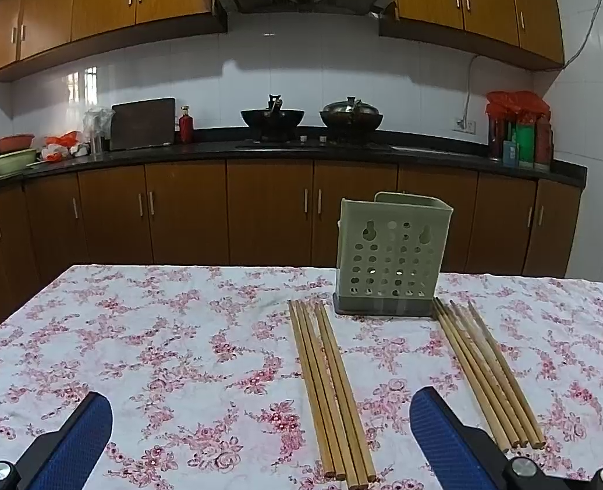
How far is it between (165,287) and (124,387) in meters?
0.223

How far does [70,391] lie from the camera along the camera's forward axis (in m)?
0.263

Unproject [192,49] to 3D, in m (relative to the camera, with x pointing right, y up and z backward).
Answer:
(-0.608, 1.198, -1.868)

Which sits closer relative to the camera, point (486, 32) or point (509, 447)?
point (509, 447)

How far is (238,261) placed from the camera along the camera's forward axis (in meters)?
1.663

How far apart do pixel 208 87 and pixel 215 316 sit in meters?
1.888

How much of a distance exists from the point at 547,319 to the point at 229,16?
2159 mm

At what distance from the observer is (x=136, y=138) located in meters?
1.935

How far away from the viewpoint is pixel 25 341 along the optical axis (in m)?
0.326

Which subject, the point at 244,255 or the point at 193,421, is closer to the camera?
the point at 193,421

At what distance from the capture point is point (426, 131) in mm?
2046

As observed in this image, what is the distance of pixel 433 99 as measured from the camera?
1.988 meters

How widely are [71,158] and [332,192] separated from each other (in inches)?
60.97

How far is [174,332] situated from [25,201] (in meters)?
1.784

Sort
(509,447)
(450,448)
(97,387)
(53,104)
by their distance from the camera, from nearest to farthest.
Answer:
(450,448) < (509,447) < (97,387) < (53,104)

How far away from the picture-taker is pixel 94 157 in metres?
1.662

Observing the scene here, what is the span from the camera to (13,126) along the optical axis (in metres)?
1.906

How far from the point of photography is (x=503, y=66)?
1.910 metres

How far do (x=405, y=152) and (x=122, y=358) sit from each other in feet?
5.148

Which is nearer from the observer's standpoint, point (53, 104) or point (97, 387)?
point (97, 387)

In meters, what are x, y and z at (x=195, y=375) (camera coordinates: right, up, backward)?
(-0.099, -0.123, -0.313)

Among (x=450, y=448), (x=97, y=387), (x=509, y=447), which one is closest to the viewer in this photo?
(x=450, y=448)

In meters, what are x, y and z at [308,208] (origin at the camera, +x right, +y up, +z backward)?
(0.034, 0.165, -1.602)
